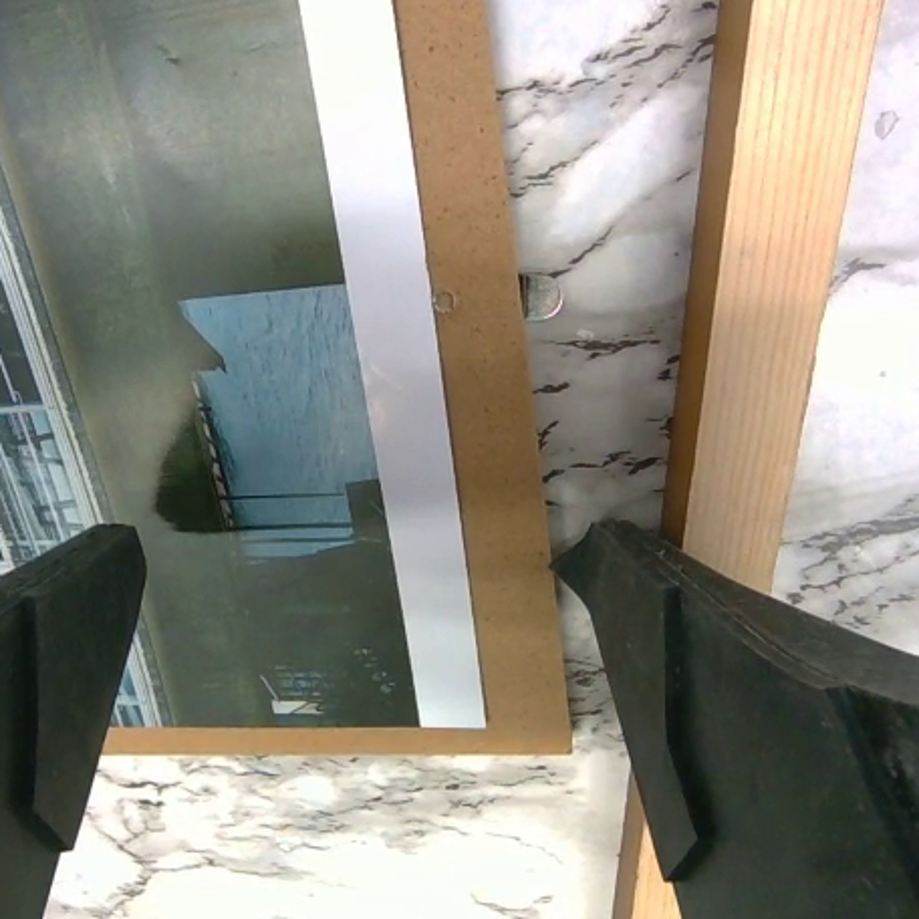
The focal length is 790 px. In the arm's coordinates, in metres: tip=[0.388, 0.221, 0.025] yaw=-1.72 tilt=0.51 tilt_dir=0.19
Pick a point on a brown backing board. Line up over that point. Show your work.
Brown backing board: pixel (440, 7)
Where the gripper would land: (370, 523)
Gap right in the picture ≈ 0.013 m
Gap up in the picture ≈ 0.090 m
Picture right, in the arm's axes = (cos(yaw), sin(yaw)) = (cos(-1.72), sin(-1.72)) = (-0.149, -0.989)
Picture up, in the arm's axes = (-sin(yaw), cos(yaw)) = (0.989, -0.149)
Move = gap right * picture right + gap up * picture up = 0.013 * (-0.149, -0.989) + 0.090 * (0.989, -0.149) = (0.087, -0.026) m
Goal = tip + move = (0.388, 0.221) + (0.087, -0.026) = (0.475, 0.195) m
Length of the move = sqrt(0.087^2 + (-0.026)^2) = 0.091 m
Lined up already (within 0.02 m)? 0.091 >= 0.02, so no
